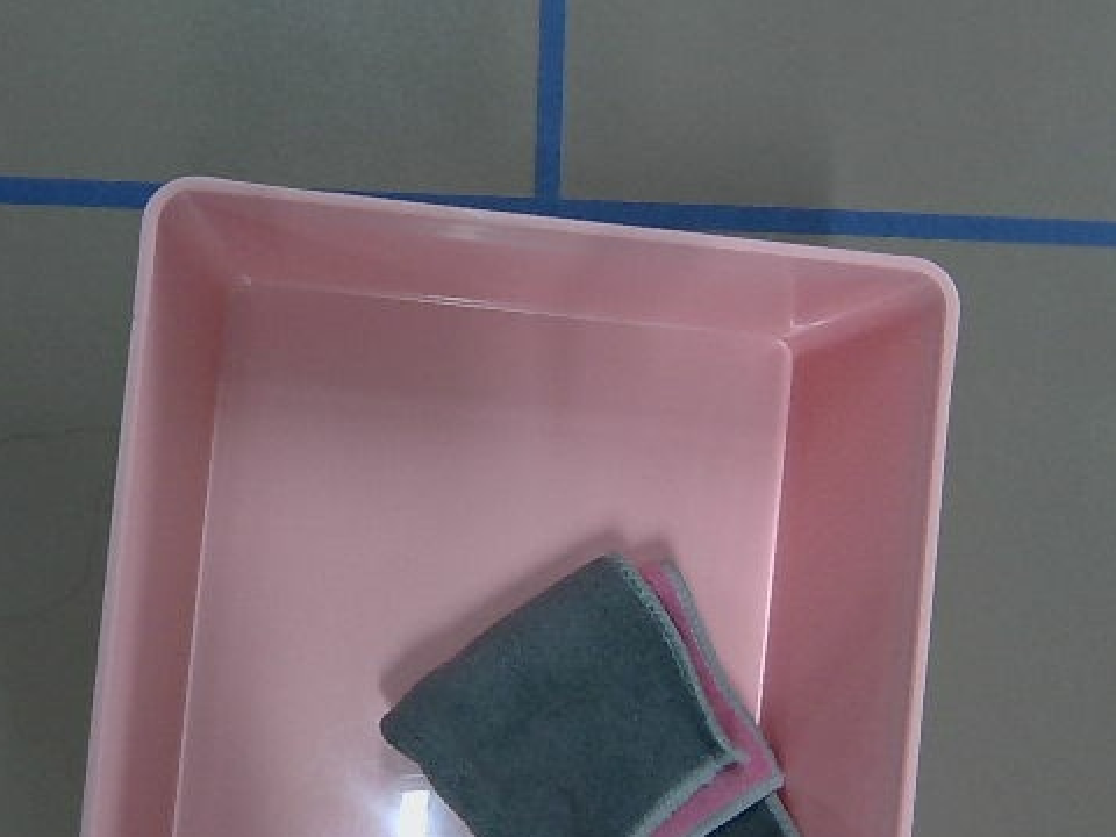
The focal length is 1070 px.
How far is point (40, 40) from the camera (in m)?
0.411
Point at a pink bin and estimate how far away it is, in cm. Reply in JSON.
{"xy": [403, 410], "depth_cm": 41.7}
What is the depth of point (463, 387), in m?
0.418
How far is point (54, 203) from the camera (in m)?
0.411
